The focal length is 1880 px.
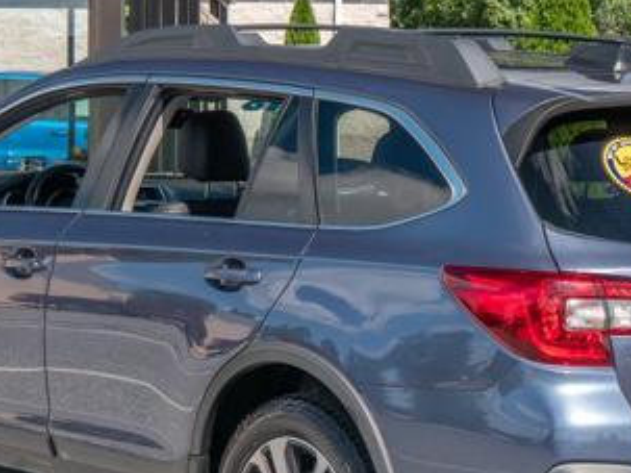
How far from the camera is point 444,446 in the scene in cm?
489

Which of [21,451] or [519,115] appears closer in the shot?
[519,115]

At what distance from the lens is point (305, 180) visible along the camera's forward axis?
18.3ft

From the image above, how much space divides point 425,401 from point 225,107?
65.4 inches

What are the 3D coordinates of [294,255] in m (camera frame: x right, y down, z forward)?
(-0.06, 0.05, 5.40)

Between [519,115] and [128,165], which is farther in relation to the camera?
[128,165]

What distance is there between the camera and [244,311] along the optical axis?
548 cm

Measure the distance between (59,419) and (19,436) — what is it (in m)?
0.27

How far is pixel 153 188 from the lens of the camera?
625 centimetres

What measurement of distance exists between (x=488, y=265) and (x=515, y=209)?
6.7 inches

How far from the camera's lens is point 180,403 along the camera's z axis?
18.7 feet

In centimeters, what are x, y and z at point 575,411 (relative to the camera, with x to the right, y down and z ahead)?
(65, 44, 470)

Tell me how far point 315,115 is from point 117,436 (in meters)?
1.23

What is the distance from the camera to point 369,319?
5095 mm

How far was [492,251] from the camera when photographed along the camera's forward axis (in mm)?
4889

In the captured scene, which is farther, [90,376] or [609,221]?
[90,376]

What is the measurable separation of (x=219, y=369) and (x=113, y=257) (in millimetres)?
677

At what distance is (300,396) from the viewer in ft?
17.6

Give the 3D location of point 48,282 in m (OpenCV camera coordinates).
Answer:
(-0.88, 0.15, 6.22)

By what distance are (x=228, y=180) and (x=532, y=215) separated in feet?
5.06

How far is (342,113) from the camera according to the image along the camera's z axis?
18.3 ft
